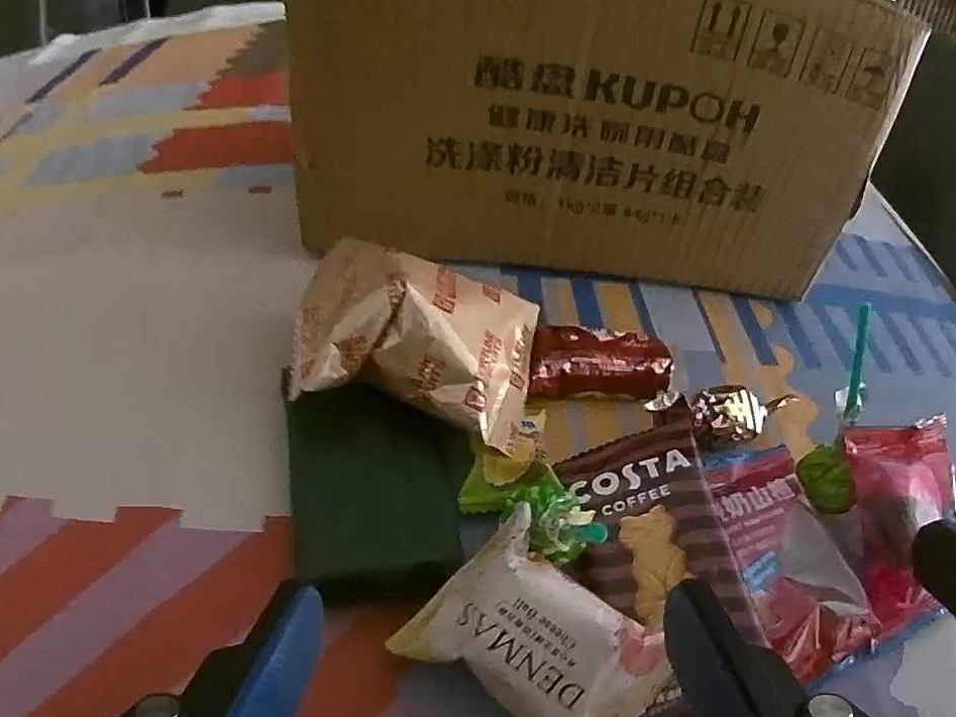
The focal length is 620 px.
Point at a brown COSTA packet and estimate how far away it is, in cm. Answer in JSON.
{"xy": [649, 520], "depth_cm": 17.3}
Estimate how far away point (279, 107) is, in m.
0.35
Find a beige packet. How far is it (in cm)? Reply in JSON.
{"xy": [417, 338], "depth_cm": 17.7}
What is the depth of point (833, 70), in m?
0.17
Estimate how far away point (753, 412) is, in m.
0.20
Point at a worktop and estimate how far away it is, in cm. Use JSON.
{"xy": [28, 369], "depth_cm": 20.4}
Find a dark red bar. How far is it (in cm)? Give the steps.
Location: (599, 364)
Edges: (531, 362), (673, 363)
Apparent size = √((673 - 531)² + (363 - 362)²) = 142 px
Physical size ≈ 5.0 cm
Depth = focal length × physical size / apparent size = 620 × 5.0 / 142 = 21.8 cm
